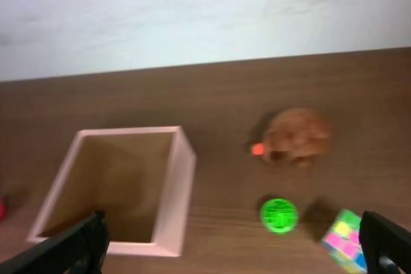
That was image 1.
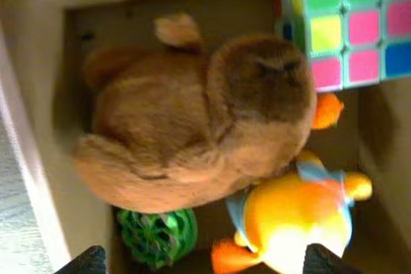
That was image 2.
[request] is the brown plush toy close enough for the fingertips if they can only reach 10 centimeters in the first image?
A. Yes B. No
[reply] B
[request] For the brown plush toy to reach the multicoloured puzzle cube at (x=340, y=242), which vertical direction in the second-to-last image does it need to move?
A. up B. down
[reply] B
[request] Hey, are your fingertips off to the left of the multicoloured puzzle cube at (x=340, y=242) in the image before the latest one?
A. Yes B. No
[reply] A
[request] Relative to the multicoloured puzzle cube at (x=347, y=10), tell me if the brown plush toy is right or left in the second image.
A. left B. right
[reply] A
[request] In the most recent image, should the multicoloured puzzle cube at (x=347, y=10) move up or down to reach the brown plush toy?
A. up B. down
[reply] B
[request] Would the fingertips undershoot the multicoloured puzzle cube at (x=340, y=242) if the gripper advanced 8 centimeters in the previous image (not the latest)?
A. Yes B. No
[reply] A
